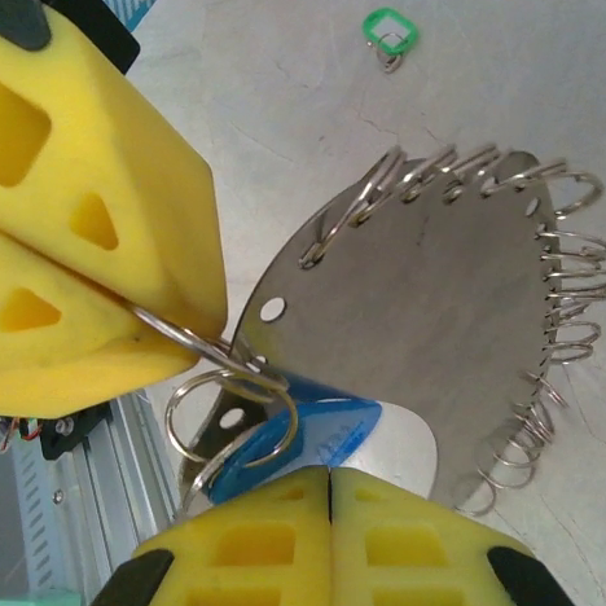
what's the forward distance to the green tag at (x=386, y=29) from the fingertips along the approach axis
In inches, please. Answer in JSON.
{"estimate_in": 11.4}
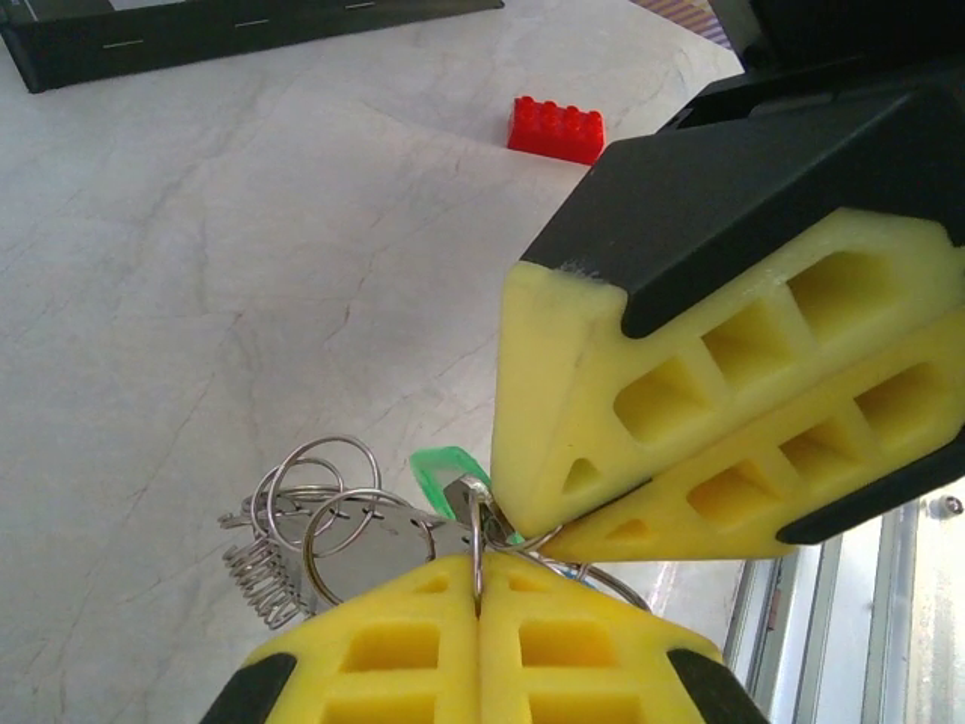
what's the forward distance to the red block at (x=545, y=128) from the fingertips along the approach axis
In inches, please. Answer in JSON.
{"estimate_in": 14.0}
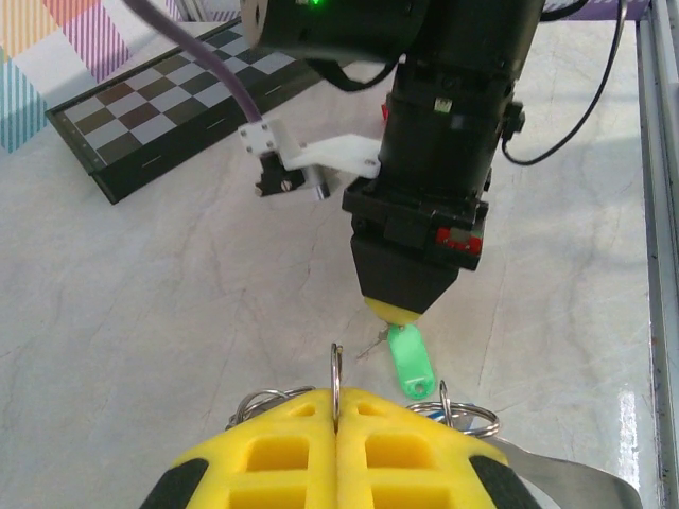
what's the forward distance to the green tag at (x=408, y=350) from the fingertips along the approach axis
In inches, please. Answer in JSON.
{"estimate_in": 5.6}
